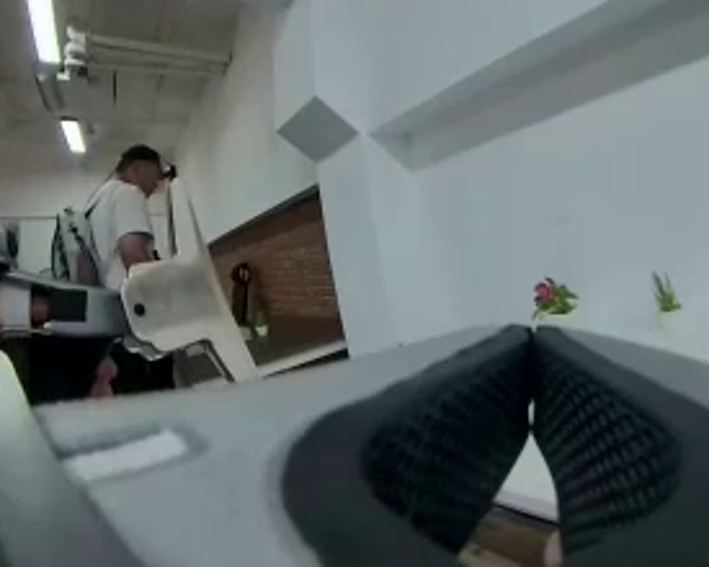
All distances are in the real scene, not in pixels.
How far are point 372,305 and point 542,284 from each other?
2.273ft

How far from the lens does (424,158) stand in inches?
54.10

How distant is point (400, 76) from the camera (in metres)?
1.151

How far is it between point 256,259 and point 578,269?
282.5 cm

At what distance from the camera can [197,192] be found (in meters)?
4.658

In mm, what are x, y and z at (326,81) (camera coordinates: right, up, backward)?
(-141, 683, -1310)

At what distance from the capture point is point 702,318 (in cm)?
64.1

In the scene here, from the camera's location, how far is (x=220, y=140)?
350.0 centimetres

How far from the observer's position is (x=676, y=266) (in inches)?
27.27

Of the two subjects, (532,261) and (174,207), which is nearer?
(174,207)

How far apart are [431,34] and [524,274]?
2.557 ft

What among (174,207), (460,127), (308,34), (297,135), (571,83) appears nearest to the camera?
(174,207)

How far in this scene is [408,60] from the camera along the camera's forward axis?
1.104 meters

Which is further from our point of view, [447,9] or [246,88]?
[246,88]

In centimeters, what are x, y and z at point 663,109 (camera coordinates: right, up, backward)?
(66.1, 34.9, -60.6)

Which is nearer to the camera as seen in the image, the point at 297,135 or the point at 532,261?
the point at 532,261

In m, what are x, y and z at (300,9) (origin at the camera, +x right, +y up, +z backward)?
(-0.301, 1.029, -1.373)

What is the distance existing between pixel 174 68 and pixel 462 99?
127.44 inches

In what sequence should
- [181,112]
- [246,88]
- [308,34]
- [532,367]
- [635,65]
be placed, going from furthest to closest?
1. [181,112]
2. [246,88]
3. [308,34]
4. [635,65]
5. [532,367]

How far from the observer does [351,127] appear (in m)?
1.364

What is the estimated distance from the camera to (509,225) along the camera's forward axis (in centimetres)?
109.8

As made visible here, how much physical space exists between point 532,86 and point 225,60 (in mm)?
3152

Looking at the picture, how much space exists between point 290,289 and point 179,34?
240.0 cm
